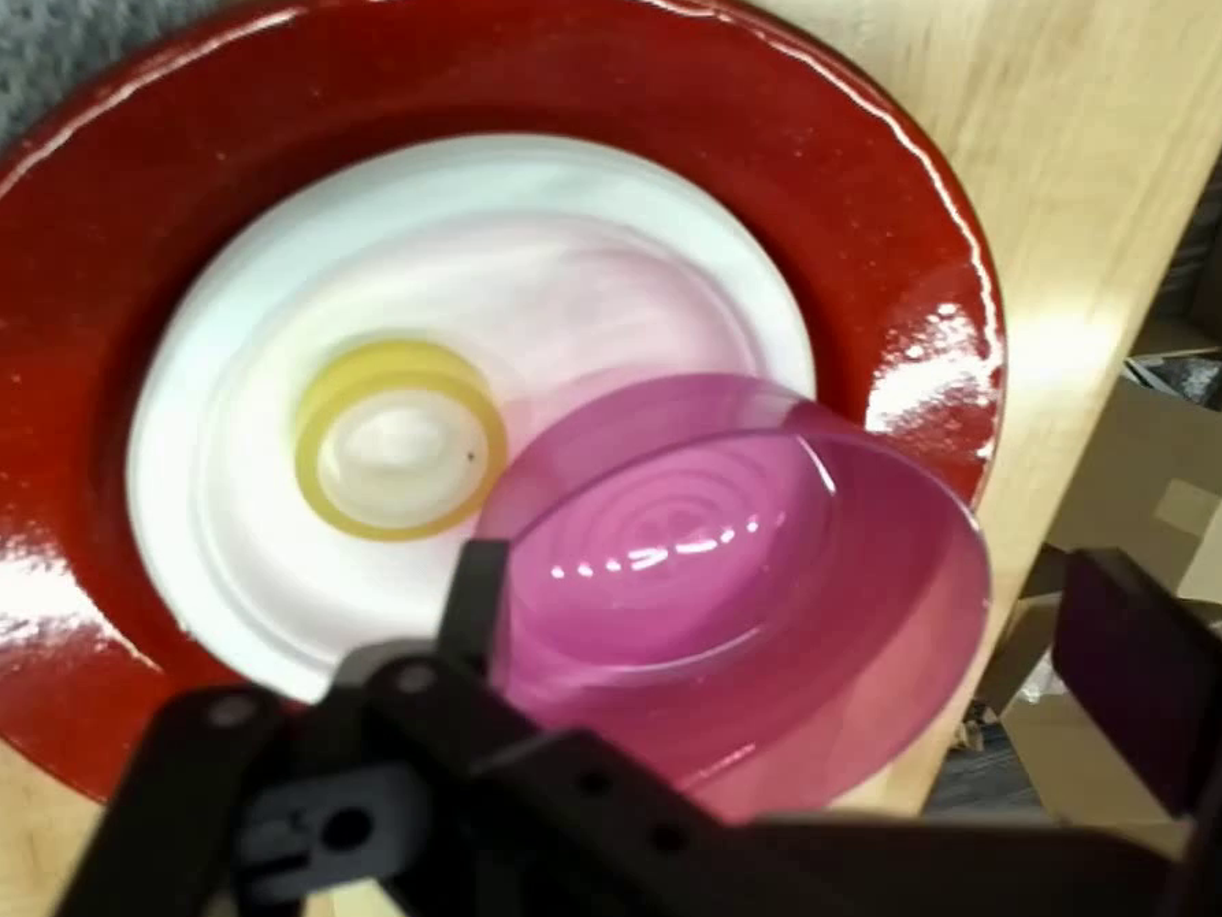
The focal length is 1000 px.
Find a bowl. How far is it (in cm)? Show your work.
Pixel: (732, 604)
Edge pixels: (505, 475), (943, 700)
Span in the image = √((943 - 505)² + (700 - 475)²) = 492 px
True span ≈ 11.8 cm
Depth = focal length · true span / span in the image = 1000 · 11.8 / 492 = 24.0 cm
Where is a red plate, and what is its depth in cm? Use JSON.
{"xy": [33, 345], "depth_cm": 19.3}
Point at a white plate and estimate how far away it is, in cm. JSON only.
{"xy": [534, 178], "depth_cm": 18.9}
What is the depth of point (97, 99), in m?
0.165
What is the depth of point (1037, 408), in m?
0.298
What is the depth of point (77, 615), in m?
0.234
